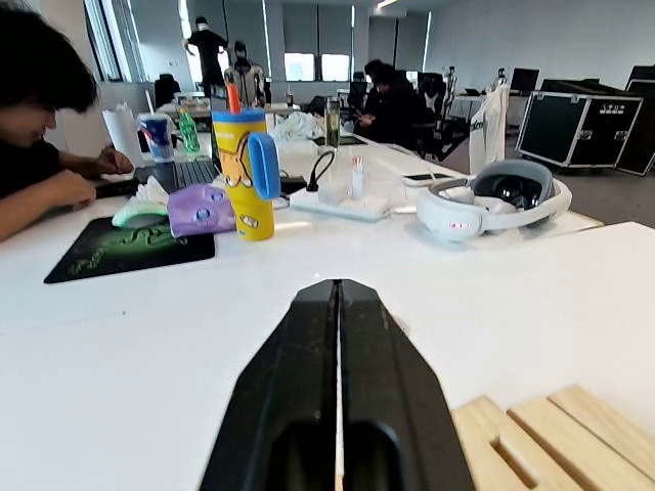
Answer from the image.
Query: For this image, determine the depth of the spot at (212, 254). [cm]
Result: The spot at (212, 254) sits about 53.7cm away.
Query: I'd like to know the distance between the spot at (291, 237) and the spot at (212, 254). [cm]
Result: Around 14.5cm.
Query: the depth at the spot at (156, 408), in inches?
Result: The depth is 11.0in.
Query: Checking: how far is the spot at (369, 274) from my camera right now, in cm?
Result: 47.6cm, roughly.
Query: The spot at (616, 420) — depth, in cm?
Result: The spot at (616, 420) sits about 24.1cm away.
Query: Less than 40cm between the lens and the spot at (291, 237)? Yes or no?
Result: No
